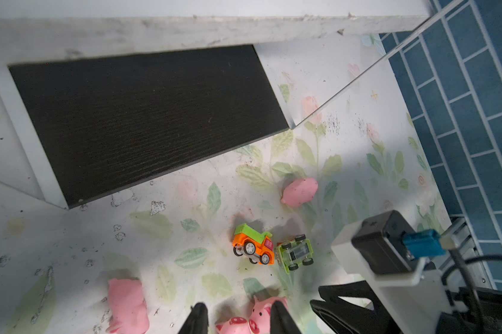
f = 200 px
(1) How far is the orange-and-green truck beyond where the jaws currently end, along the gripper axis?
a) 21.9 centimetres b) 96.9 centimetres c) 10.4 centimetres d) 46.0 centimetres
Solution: c
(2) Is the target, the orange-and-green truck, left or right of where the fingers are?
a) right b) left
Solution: a
